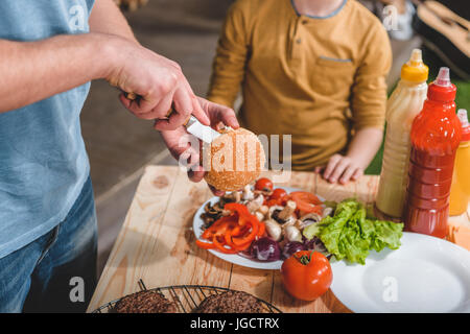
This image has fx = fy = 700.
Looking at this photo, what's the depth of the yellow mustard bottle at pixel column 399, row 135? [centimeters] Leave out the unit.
111.7
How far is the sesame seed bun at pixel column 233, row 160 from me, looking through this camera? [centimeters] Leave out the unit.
102.3
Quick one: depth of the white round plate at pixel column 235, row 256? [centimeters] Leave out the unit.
107.5
